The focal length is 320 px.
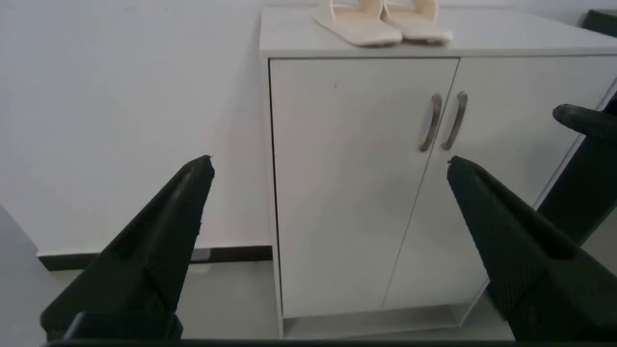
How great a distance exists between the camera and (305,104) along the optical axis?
342mm

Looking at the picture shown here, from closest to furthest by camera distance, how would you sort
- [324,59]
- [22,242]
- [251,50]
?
[324,59]
[251,50]
[22,242]

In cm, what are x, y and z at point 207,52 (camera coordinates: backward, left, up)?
(-48.0, 15.3, 19.2)

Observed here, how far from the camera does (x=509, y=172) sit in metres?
0.43

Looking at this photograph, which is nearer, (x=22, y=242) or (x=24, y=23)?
(x=24, y=23)

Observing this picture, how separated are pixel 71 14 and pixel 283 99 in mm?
347

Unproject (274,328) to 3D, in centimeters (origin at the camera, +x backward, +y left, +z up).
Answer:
(-65.3, 7.0, -31.3)

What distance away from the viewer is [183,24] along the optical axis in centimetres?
45.4

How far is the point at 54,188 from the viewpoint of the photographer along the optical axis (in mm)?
577

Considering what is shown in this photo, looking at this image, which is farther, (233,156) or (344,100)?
(233,156)

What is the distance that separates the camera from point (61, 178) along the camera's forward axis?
56.7 centimetres

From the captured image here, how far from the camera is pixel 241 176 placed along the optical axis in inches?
24.56

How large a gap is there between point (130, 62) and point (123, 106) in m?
0.08

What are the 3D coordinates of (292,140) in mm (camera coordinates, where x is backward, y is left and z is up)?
(-369, 18, 44)

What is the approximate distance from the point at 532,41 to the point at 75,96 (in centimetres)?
63.2

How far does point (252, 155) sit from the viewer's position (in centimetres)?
60.0

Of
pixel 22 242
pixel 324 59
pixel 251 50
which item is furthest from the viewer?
pixel 22 242

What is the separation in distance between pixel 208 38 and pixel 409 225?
16.24 inches

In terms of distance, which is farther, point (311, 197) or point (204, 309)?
point (204, 309)

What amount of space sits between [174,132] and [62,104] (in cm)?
17.1

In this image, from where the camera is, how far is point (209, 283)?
68.8cm

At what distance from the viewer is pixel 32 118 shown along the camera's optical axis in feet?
1.64

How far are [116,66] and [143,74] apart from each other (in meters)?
0.04
